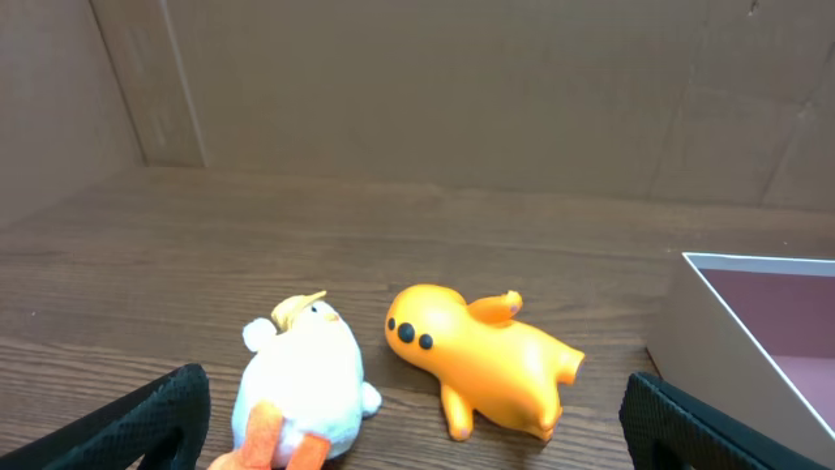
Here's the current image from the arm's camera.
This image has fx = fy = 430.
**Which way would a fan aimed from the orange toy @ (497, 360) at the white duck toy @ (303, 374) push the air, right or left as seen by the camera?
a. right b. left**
b. left

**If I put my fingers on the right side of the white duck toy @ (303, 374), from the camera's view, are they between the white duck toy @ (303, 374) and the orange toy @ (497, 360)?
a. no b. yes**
b. yes

